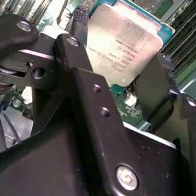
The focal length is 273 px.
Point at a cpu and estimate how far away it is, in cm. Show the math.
Position in the image: (125, 42)
Opposite edges: (88, 20), (149, 61)
Span in the image = √((149 - 88)² + (61 - 20)²) = 73 px
Real span ≈ 4.1 cm
Depth = focal length × real span / span in the image = 273 × 4.1 / 73 = 15.3 cm
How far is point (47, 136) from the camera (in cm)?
7.1
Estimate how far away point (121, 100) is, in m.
0.258
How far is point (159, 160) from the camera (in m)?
0.083
